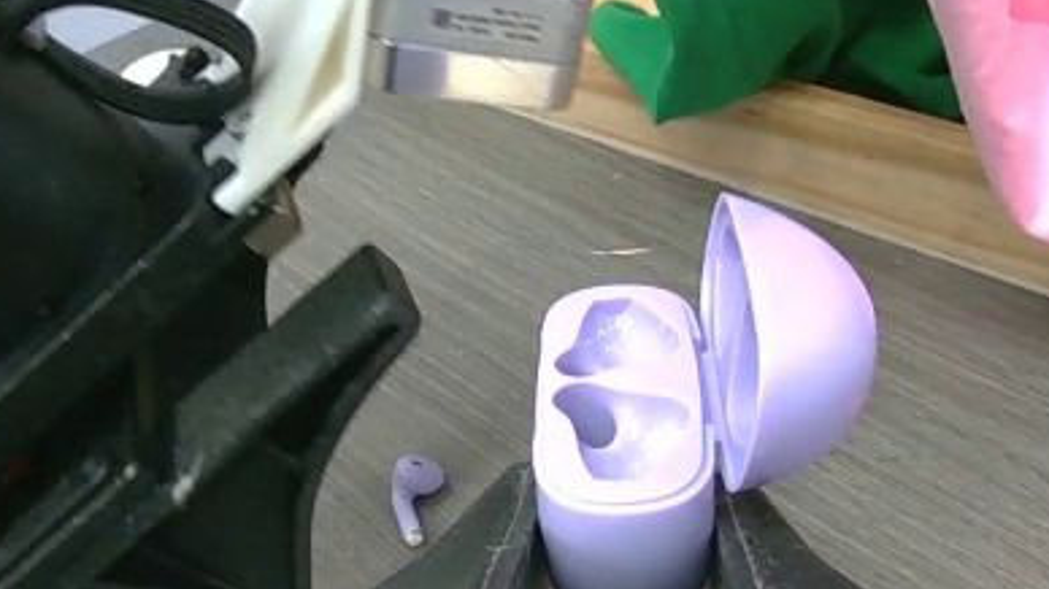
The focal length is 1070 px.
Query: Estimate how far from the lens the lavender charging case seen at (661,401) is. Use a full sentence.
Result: Looking through the camera, the lavender charging case seen at (661,401) is about 12.0 centimeters away.
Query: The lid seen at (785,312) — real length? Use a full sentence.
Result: Tip to tip, the lid seen at (785,312) measures about 2.9 centimeters.
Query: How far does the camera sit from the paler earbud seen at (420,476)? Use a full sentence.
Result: The distance from the camera to the paler earbud seen at (420,476) is 35.3 centimeters.
